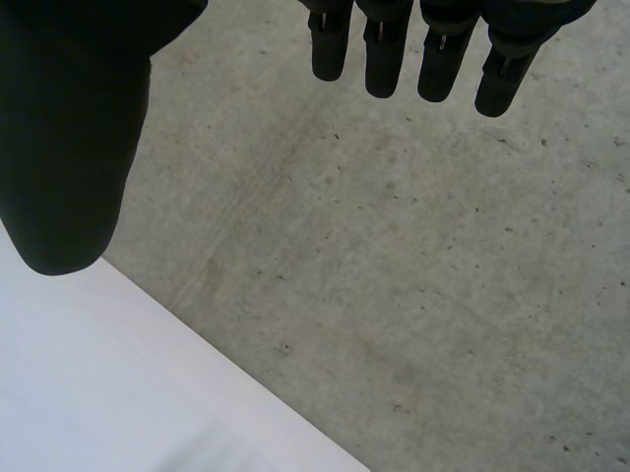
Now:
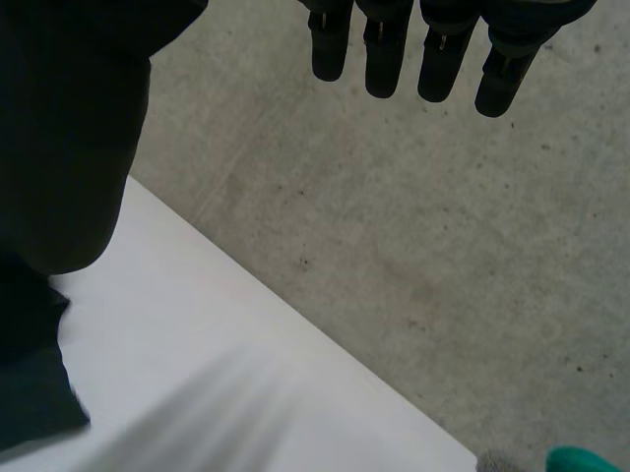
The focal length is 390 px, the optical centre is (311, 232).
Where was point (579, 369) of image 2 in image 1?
[565, 448]
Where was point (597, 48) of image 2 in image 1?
[543, 141]
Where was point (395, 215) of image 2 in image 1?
[373, 297]
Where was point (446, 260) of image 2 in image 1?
[425, 340]
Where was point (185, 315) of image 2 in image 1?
[164, 419]
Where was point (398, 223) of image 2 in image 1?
[376, 305]
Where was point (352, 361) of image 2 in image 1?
[338, 450]
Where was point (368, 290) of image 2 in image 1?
[350, 373]
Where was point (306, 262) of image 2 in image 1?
[287, 346]
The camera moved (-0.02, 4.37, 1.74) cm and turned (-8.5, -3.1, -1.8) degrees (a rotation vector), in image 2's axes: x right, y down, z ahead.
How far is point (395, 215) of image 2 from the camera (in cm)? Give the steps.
In image 1: (373, 297)
Lens distortion: small
Corrected for the turn = (373, 297) rotated by (8.5, 3.1, 1.8) degrees = (393, 241)
Parallax in y = 241 - 215 = 26 px
Pixels from centre = 241 - 232 = 9 px
Depth = (focal length * move down - pixels from centre * move ahead) / parallax = (390 * 4.37 - 9 * 1.74) / 26 = (1704.3 - 15.66) / 26 = 1688.64 / 26 = 64.9 cm
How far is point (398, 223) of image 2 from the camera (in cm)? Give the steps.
In image 1: (376, 305)
Lens distortion: small
Corrected for the turn = (376, 305) rotated by (8.5, 3.1, 1.8) degrees = (395, 249)
Parallax in y = 249 - 223 = 26 px
Pixels from centre = 249 - 232 = 17 px
Depth = (focal length * move down - pixels from centre * move ahead) / parallax = (390 * 4.37 - 17 * 1.74) / 26 = (1704.3 - 29.58) / 26 = 1674.72 / 26 = 64.4 cm
